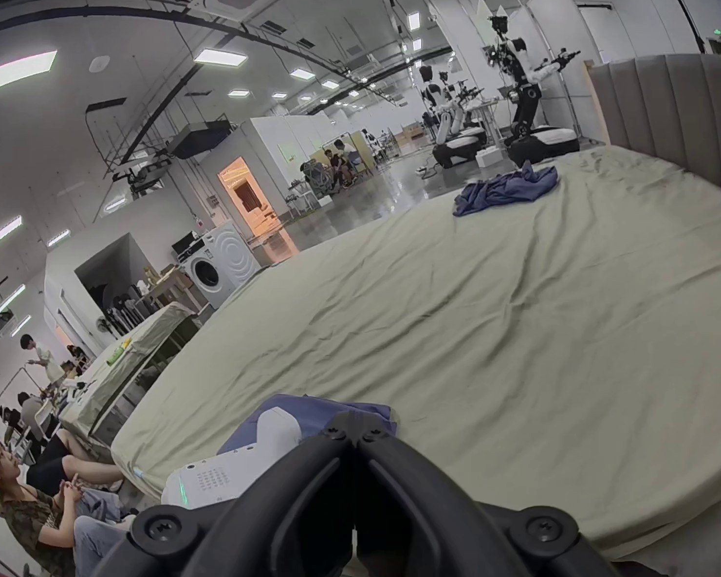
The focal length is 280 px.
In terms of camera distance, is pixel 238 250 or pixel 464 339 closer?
pixel 464 339

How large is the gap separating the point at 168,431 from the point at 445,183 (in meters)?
3.461

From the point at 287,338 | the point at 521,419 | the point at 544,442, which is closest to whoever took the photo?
the point at 544,442

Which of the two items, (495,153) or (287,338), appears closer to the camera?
(287,338)

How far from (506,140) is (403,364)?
2.827 meters

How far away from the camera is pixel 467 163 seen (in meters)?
3.564

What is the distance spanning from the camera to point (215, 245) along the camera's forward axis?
2.759 metres

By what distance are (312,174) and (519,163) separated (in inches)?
213.44

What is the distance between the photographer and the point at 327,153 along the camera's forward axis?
6.559 m

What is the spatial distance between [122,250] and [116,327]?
2163 millimetres

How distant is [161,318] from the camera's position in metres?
1.607

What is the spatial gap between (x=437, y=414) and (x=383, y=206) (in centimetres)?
357.0

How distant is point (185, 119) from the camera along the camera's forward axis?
5.880m

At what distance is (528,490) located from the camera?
0.180 m

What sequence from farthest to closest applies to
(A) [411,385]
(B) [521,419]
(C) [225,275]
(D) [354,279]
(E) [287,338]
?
(C) [225,275]
(D) [354,279]
(E) [287,338]
(A) [411,385]
(B) [521,419]

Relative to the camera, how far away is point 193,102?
5.772m

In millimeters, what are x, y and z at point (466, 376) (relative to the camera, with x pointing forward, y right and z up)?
(330, 138, -112)

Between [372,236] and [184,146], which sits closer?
[372,236]

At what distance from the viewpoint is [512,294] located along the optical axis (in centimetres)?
40.9

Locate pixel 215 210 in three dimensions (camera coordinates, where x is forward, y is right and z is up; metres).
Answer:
(7.120, -4.149, 2.287)

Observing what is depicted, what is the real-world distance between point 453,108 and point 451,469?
4.269m

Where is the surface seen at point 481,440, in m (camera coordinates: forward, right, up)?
(0.248, 0.130, -0.160)

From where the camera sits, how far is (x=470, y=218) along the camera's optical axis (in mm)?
750
